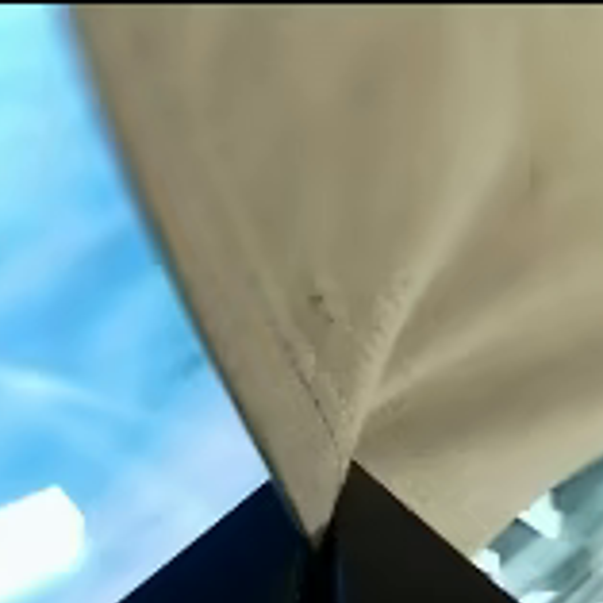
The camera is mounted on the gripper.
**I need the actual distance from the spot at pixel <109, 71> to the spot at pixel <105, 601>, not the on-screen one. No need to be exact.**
~172 mm

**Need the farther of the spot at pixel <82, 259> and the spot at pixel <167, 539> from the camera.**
the spot at pixel <167, 539>

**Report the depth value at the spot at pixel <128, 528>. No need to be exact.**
~297 mm

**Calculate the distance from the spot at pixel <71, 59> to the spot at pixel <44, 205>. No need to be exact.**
~36 mm

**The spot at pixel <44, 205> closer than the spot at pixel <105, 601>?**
yep

